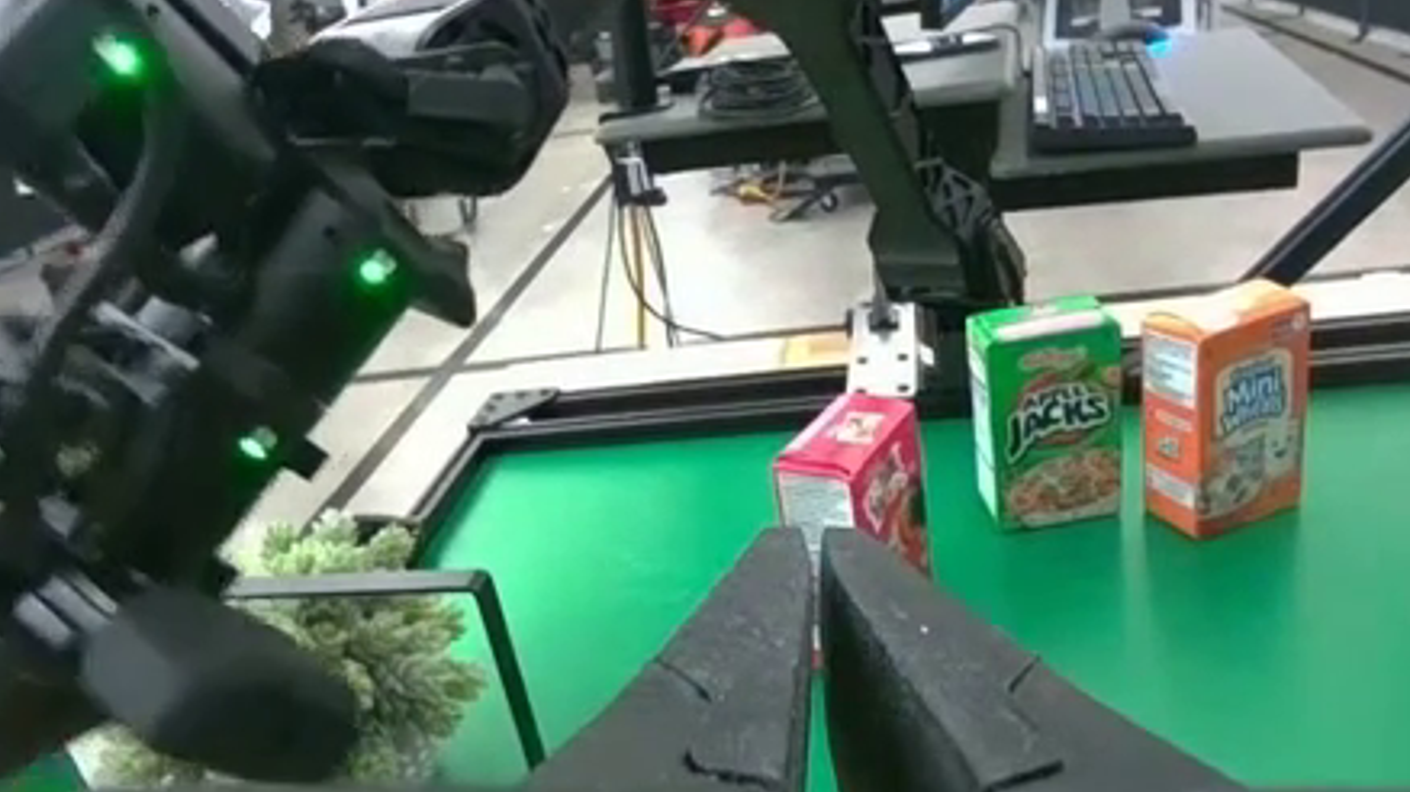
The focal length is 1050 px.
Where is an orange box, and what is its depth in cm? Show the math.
Position in the image: (1228, 342)
Endpoints: (1226, 291), (1226, 529)
Span in pixels = 529 - 291 = 238 px
True span ≈ 12.9 cm
Depth = focal length * true span / span in pixels = 1050 * 12.9 / 238 = 56.9 cm
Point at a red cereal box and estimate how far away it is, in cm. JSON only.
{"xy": [848, 471], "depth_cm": 45.8}
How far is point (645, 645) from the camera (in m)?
0.560
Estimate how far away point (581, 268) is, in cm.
392.5
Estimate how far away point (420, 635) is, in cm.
43.7
